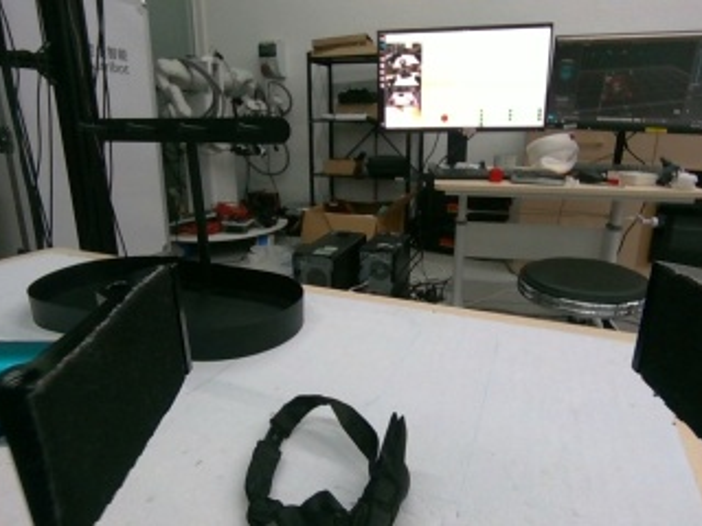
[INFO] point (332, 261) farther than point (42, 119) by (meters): 0.3
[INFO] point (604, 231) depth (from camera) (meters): 1.8
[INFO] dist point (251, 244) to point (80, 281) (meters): 2.6
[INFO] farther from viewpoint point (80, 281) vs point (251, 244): point (251, 244)
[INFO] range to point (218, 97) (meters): 3.0
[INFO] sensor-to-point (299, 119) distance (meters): 3.4
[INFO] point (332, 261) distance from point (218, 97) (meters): 1.8
